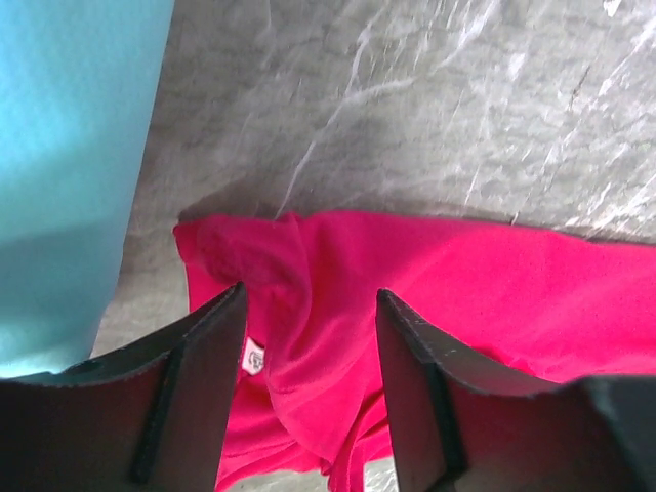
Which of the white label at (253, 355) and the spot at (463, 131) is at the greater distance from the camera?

The white label at (253, 355).

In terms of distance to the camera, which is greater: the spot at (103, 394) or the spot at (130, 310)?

The spot at (130, 310).

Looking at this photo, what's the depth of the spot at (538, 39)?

16.9 centimetres.

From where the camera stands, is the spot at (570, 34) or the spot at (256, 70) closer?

The spot at (256, 70).

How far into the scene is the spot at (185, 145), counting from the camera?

15.5 centimetres.

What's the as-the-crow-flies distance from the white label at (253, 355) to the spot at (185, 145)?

11.5 centimetres.

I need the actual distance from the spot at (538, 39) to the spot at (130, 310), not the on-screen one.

21.8 centimetres.

